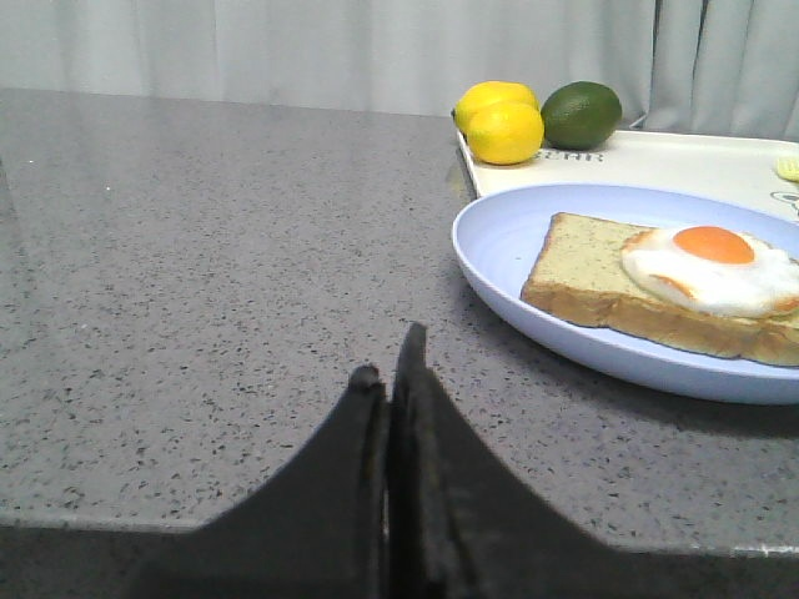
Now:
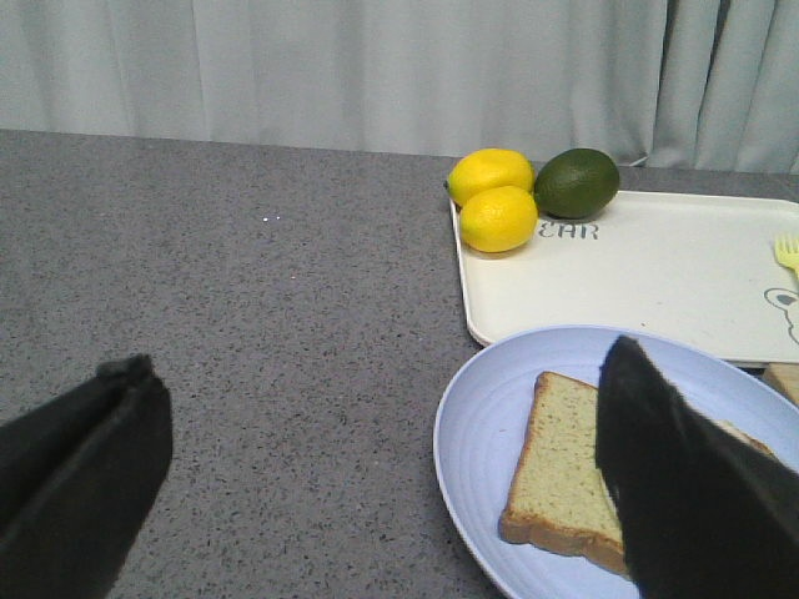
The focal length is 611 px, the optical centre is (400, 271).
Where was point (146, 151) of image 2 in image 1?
[161, 107]
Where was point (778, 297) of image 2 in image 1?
[784, 196]
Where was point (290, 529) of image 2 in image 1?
[307, 312]
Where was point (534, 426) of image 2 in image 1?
[552, 239]
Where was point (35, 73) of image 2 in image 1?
[58, 33]
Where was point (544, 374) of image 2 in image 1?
[559, 214]
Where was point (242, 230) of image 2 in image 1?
[254, 149]
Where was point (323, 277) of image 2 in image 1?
[335, 176]
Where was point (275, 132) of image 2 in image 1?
[285, 93]
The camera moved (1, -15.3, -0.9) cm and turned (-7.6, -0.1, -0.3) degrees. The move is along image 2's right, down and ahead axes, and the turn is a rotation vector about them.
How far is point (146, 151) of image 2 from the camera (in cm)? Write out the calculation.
In image 1: (161, 107)
Lens distortion: small
Without the rotation = (161, 107) rotated by (7.6, 0.1, 0.3) degrees = (152, 15)
Disparity in y = 15 - 151 = -136 px
Pixels from centre = 15 - 271 = -256 px
Depth = (focal length * move down - pixels from centre * move ahead) / disparity = (611 * (-15.3) - (-256) * (-0.9)) / (-136) = (-9348.3 - 230.4) / (-136) = -9578.7 / (-136) = 70.4 cm
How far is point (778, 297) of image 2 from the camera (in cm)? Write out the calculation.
In image 1: (784, 196)
Lens distortion: small
Without the rotation = (784, 196) rotated by (7.6, 0.1, 0.3) degrees = (796, 114)
Disparity in y = 114 - 297 = -183 px
Pixels from centre = 114 - 271 = -157 px
Depth = (focal length * move down - pixels from centre * move ahead) / disparity = (611 * (-15.3) - (-157) * (-0.9)) / (-183) = (-9348.3 - 141.3) / (-183) = -9489.6 / (-183) = 51.9 cm
